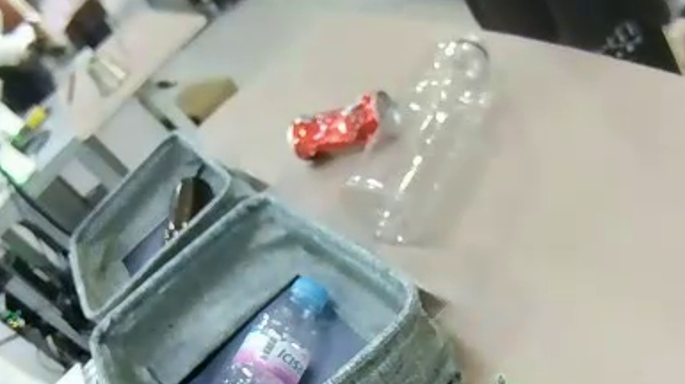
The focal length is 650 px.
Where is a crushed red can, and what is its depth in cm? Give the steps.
Position in the image: (330, 132)
Edges: (292, 145), (394, 109)
Size in pixels = sqrt((394 - 292)**2 + (145 - 109)**2) = 108 px
True size ~ 12.6 cm
Depth = focal length * true size / size in pixels = 650 * 12.6 / 108 = 75.8 cm
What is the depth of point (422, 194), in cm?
60.3
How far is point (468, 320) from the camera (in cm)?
47.5
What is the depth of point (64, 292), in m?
2.354
